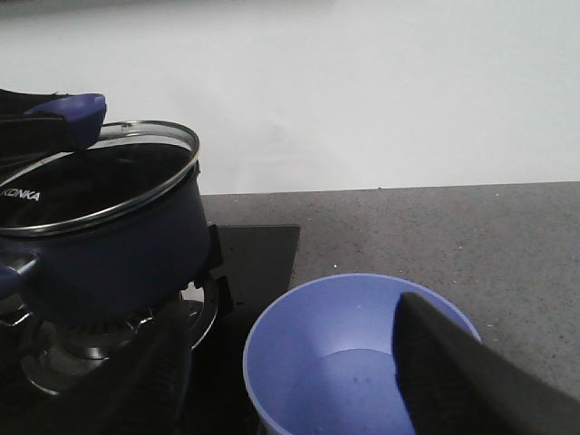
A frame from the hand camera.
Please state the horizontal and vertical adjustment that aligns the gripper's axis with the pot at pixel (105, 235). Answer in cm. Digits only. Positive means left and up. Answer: 12.5, -5.2
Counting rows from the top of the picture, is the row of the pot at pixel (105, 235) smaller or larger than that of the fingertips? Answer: smaller
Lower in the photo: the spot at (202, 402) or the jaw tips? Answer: the spot at (202, 402)
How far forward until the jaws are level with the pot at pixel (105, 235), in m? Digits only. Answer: 0.179
